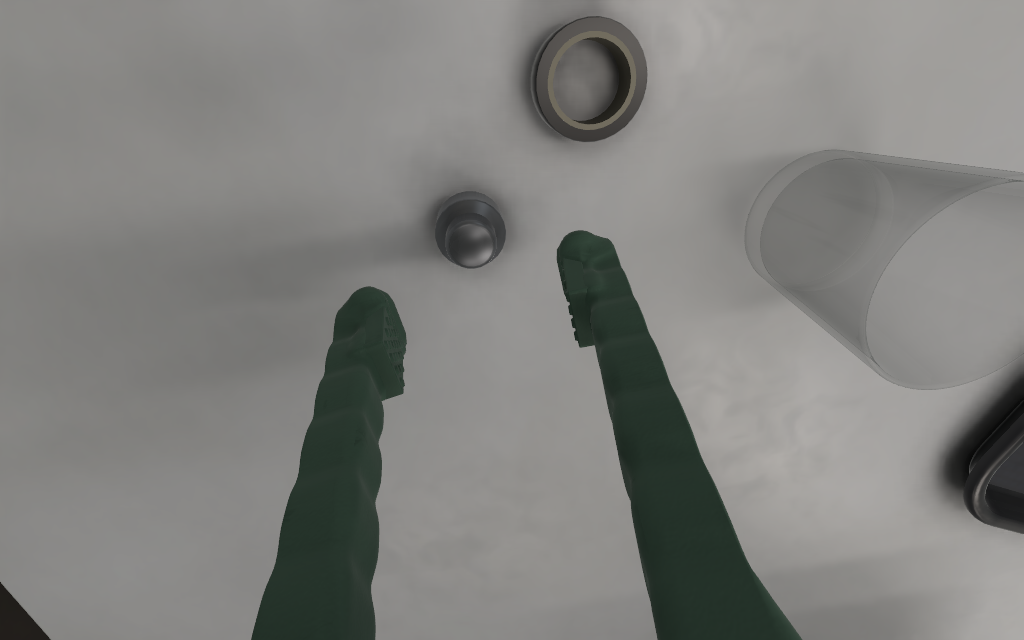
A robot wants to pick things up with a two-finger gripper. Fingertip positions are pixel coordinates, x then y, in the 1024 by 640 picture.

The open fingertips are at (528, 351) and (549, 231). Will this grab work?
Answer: No

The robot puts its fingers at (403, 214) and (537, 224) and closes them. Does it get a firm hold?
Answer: Yes

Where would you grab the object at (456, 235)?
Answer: [[413, 224], [527, 222]]

